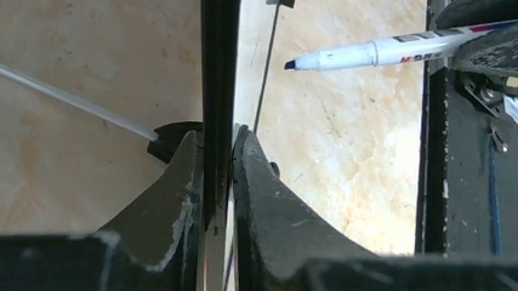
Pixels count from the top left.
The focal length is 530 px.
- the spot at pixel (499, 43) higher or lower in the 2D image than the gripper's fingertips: higher
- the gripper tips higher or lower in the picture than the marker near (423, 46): lower
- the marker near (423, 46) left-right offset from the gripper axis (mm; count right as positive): 70
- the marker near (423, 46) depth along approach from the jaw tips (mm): 43
